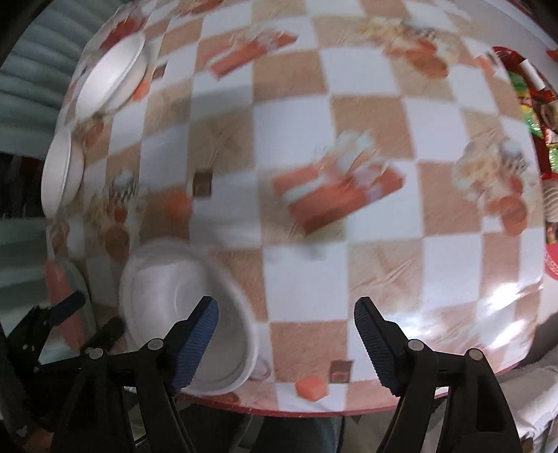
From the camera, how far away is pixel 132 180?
0.694ft

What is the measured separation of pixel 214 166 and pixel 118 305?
0.222 meters

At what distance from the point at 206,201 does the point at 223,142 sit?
0.187 ft

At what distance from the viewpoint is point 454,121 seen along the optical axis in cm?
15.1

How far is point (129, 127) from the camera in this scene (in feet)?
0.685

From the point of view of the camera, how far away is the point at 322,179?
7.09 inches

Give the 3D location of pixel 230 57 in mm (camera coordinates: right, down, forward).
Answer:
(-52, -181, 184)

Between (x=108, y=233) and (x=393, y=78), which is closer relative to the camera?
(x=393, y=78)

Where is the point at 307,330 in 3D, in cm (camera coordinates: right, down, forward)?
(2.6, 9.6, 19.0)

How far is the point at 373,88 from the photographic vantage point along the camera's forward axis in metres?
0.164

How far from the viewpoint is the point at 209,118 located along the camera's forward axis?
0.192m

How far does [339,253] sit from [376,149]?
3.77 inches

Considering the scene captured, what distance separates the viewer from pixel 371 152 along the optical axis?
0.171 m

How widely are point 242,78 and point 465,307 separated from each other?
0.322 m

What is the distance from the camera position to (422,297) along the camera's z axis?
0.553ft

